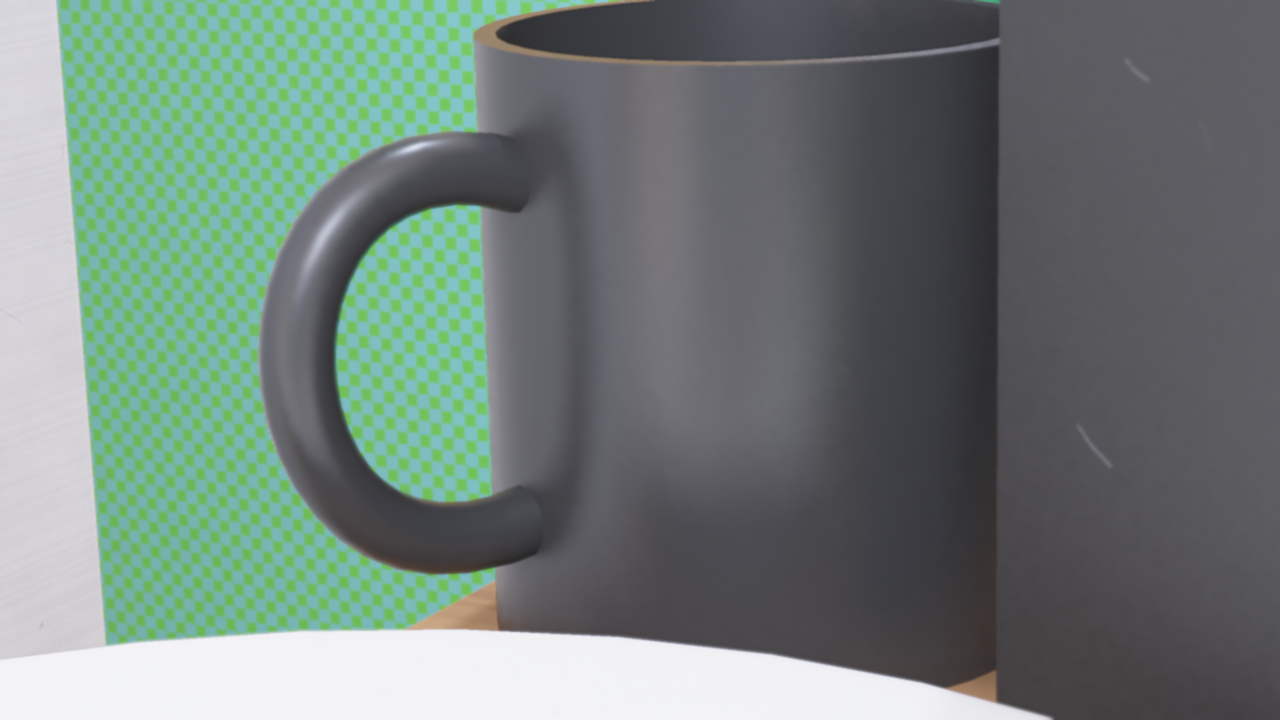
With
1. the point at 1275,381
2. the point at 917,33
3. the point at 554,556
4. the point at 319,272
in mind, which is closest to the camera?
the point at 1275,381

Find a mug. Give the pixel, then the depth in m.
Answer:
(699, 330), 0.350 m

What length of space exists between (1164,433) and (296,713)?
4.09 inches

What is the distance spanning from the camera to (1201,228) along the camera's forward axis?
11.55 inches

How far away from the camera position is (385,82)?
159.9cm

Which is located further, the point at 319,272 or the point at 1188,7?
the point at 319,272

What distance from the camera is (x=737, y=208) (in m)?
0.345

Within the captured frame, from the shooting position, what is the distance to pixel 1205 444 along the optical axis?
0.977 ft

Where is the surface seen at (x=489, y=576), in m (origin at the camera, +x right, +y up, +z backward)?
(-0.090, -0.129, -1.642)

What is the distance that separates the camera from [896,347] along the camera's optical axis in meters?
0.353

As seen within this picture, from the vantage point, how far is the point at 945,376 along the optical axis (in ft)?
1.172

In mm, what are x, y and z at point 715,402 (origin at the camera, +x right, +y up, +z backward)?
(10, -5, -352)

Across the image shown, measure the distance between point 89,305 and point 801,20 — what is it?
1.384 metres

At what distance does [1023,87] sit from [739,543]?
7.5 cm

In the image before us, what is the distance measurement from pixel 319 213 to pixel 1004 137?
0.288 feet

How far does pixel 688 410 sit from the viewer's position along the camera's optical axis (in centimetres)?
35.3

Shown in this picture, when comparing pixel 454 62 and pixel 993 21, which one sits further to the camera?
pixel 454 62

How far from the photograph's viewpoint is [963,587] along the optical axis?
366 mm
